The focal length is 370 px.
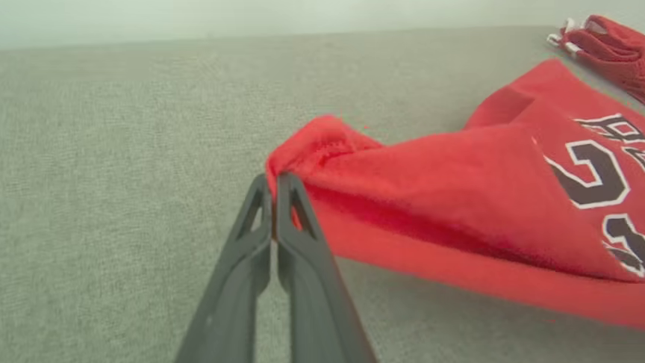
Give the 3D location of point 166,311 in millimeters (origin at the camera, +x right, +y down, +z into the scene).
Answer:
(-69, 58, 152)

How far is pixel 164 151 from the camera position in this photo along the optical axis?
208mm

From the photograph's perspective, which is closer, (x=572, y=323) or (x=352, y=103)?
(x=572, y=323)

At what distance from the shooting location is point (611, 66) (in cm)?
46.0

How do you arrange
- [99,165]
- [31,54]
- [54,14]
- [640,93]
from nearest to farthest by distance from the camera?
[99,165]
[31,54]
[54,14]
[640,93]

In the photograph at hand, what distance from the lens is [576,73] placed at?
47.8 cm

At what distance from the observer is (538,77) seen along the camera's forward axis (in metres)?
0.29

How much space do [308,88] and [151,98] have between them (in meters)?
0.12

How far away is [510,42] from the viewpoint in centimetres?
51.9

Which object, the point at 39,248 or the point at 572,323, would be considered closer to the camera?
the point at 39,248

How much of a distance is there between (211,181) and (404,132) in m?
0.16

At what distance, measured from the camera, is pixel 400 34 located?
1.455 feet

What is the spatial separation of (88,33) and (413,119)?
0.36 m

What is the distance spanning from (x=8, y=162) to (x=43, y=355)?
0.11 meters

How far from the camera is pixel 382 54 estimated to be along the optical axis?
385mm

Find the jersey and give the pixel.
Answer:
(462, 189)

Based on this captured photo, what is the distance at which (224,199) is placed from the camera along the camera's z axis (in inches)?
7.80

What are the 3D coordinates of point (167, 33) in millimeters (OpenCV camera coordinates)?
(-190, -183, 416)
